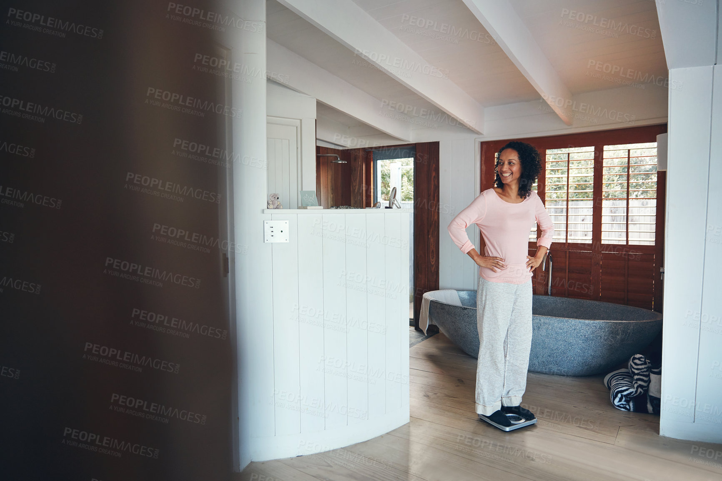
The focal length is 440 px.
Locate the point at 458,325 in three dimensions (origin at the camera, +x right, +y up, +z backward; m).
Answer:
(0.69, -0.60, -3.12)

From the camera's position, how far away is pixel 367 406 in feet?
6.55

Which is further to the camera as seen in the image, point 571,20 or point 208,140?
point 571,20

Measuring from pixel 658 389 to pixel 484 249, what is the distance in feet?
6.69

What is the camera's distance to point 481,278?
2176mm

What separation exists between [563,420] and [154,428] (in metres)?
2.43

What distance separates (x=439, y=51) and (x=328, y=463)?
7.33 ft

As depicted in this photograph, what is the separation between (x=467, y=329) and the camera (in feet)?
10.1

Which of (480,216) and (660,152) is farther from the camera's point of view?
(660,152)

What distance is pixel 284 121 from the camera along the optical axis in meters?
3.04

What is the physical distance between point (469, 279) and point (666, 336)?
2094 millimetres

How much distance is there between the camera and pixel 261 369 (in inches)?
67.5

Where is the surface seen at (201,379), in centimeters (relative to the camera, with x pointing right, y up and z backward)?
(-8, -7, -23)

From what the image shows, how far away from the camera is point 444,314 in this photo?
3.21 m

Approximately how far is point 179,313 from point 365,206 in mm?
4311

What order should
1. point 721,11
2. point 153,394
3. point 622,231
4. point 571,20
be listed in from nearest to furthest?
1. point 153,394
2. point 721,11
3. point 571,20
4. point 622,231

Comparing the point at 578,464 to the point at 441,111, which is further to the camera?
the point at 441,111

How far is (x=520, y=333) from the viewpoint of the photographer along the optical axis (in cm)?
211

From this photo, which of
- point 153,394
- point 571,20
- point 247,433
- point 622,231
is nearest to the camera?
point 153,394

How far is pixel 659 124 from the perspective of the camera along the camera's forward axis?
10.8ft

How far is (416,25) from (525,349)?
1.70 meters

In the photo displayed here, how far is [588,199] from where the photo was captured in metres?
3.55

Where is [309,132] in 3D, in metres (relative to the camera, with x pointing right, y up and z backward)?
(-0.37, 0.76, -3.12)
